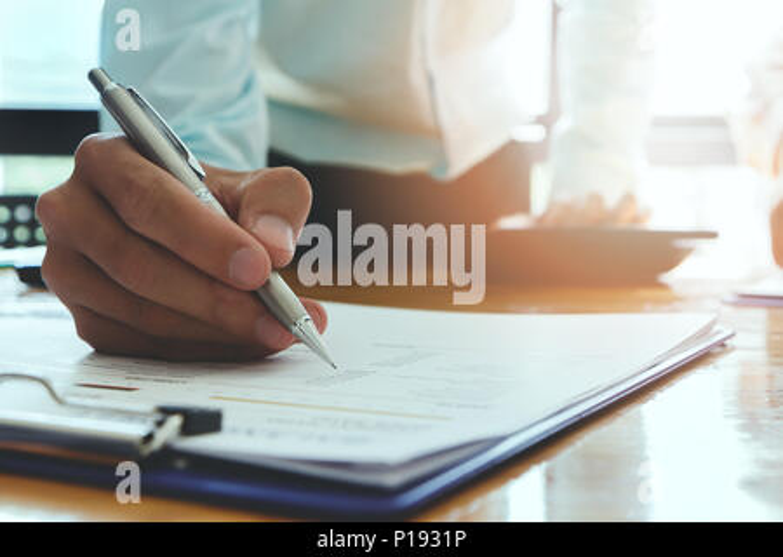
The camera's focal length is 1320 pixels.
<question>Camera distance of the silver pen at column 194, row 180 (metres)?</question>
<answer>0.444 meters</answer>
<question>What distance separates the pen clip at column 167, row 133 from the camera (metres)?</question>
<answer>0.456 meters</answer>
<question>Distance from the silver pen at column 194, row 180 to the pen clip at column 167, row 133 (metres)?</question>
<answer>0.024 meters</answer>
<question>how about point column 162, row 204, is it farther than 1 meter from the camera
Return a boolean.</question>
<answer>false</answer>
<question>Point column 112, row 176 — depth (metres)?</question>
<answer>0.443 meters</answer>
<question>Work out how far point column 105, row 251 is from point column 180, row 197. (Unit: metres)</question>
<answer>0.039 meters</answer>
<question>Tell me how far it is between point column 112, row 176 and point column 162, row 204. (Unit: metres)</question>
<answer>0.023 meters</answer>
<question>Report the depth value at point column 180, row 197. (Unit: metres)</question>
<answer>0.432 meters</answer>
